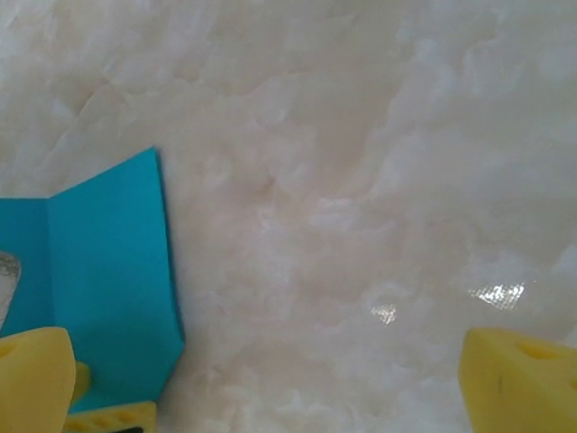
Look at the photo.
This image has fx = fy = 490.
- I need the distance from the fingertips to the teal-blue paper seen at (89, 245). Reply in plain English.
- That's about 19.6 cm.
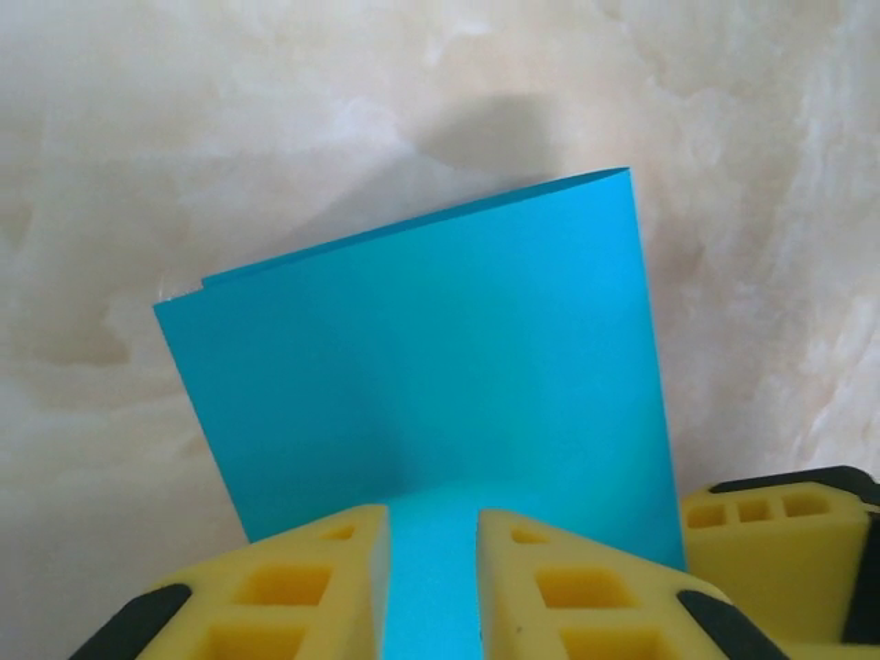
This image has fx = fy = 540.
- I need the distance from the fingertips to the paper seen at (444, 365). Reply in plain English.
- That's about 2.9 cm.
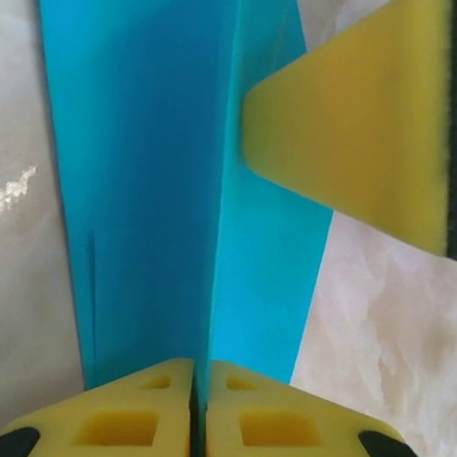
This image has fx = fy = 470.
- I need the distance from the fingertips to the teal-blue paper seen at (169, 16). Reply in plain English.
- That's about 8.3 cm.
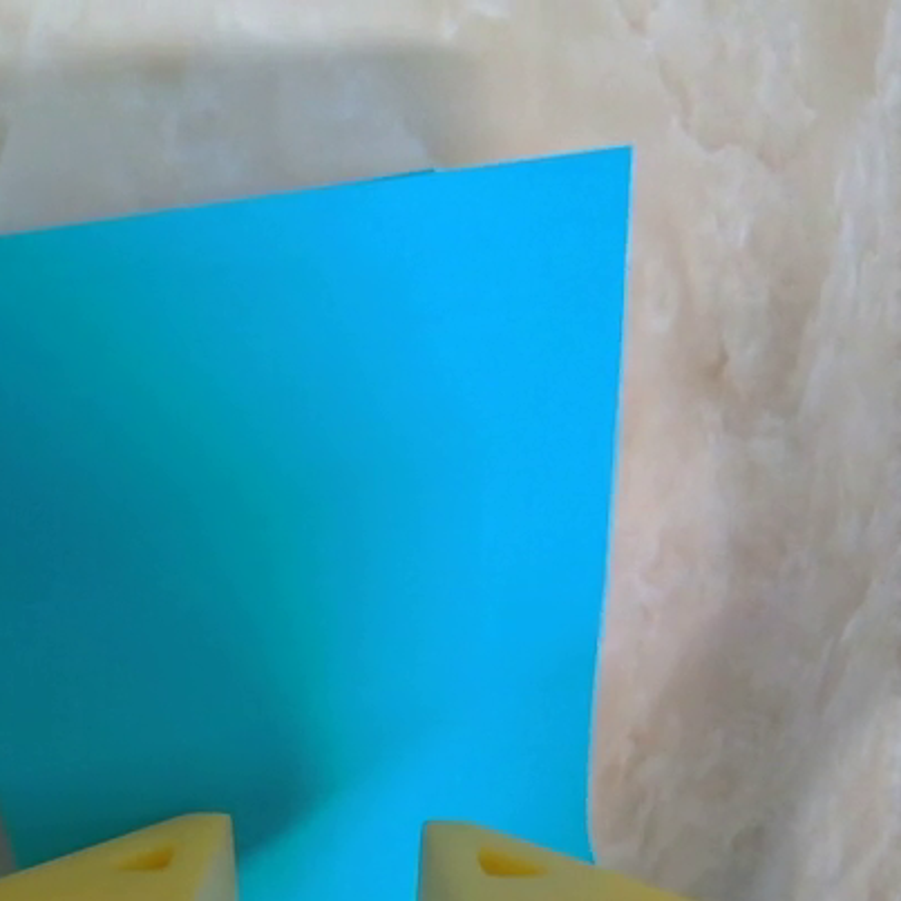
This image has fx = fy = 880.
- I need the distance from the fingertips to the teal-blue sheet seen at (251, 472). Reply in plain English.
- That's about 4.4 cm.
